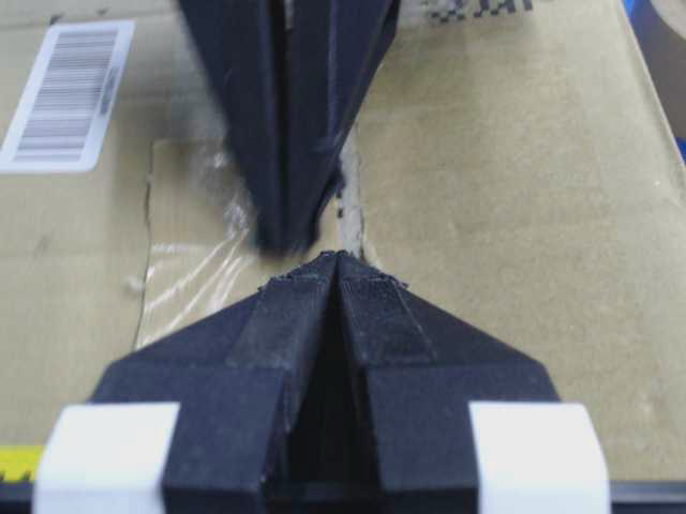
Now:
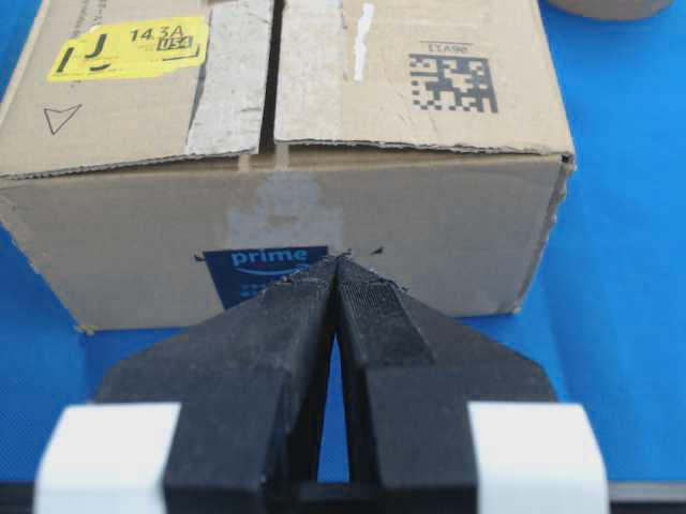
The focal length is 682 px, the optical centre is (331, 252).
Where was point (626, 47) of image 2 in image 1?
out of view
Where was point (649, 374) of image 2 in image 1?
out of view
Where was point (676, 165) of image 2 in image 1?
out of view
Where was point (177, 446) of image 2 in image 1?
on the gripper
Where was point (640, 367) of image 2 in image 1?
out of view
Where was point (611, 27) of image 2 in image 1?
out of view
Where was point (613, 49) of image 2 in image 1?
out of view
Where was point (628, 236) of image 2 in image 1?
out of view
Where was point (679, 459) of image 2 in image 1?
out of view
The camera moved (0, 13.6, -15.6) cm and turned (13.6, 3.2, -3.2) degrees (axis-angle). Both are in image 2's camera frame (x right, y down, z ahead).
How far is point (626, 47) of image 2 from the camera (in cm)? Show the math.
Same point in image 1: out of view, so can't triangulate
Estimated depth ≈ 41.2 cm
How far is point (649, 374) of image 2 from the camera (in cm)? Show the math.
Same point in image 1: out of view, so can't triangulate
Estimated depth ≈ 28.4 cm
